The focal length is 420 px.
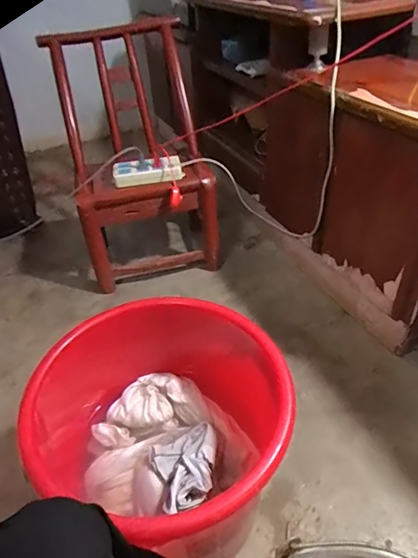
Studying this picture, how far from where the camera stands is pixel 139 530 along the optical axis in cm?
43.6

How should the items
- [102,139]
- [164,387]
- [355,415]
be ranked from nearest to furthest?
[164,387] < [355,415] < [102,139]

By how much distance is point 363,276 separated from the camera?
999mm

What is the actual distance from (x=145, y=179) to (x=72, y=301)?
395 mm

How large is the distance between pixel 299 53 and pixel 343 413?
0.92 m

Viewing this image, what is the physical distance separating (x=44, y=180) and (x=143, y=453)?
134.5 centimetres

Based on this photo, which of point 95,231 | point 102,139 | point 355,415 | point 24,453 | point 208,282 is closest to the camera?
point 24,453

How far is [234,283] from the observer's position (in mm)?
1260

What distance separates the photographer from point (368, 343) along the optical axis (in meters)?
1.03

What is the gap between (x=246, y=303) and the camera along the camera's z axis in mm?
1239

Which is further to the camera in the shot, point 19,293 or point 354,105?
point 19,293

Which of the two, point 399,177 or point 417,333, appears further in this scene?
point 417,333

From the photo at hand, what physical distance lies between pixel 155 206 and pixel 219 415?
0.63 m

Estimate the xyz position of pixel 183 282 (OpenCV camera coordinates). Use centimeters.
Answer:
(-7.6, 1.1, 128.0)

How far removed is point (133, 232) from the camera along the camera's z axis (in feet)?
4.62

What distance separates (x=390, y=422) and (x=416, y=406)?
0.227 ft

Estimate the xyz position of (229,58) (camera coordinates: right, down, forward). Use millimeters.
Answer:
(69, -752, 1444)

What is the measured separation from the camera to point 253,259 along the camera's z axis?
4.475 feet

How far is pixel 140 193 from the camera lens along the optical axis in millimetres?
1126

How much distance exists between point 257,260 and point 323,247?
26.7cm

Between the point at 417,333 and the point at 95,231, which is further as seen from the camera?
the point at 95,231

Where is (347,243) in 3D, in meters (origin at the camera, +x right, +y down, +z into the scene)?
(0.342, -0.087, 1.040)

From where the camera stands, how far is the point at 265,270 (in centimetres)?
128.9
